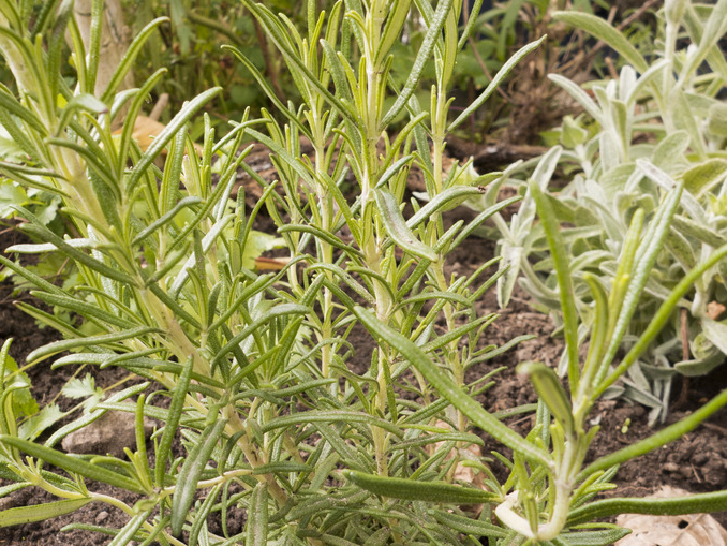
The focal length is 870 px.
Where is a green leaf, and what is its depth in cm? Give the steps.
Pixel: (563, 281)
Edge pixels: (534, 183), (569, 422)
Size in pixels = √((569 - 534)² + (422 - 183)²) = 242 px
Actual size ≈ 3.8 cm
Distance from the camera = focal length · actual size / size in pixels = 870 · 3.8 / 242 = 13.7 cm
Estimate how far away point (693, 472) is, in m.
0.332
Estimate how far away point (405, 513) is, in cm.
22.1
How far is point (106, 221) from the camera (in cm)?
18.1
